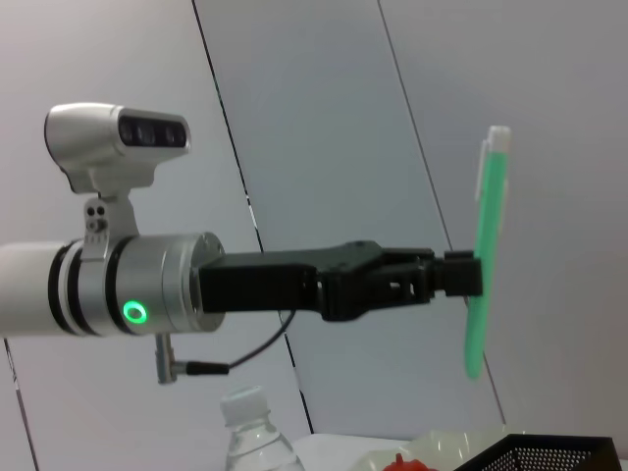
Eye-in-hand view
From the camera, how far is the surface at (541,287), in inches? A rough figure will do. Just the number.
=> 24
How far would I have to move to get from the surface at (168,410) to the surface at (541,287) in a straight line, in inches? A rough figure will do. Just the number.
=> 23
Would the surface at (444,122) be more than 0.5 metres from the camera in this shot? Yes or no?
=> Yes
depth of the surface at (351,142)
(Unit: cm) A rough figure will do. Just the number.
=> 79
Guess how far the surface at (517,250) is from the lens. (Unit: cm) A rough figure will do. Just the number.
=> 62
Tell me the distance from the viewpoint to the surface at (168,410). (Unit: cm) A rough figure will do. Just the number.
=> 89
